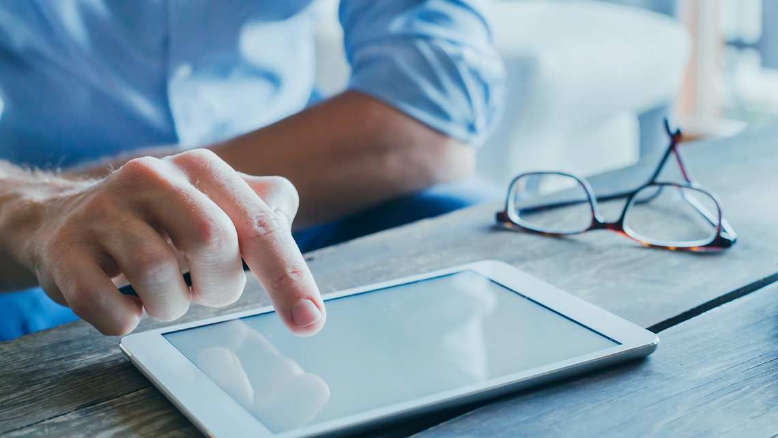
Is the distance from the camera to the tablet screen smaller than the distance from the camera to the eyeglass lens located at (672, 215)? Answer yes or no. yes
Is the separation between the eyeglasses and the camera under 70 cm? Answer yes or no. yes
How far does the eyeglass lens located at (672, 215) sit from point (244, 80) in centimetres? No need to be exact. 35
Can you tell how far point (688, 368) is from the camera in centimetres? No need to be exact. 36
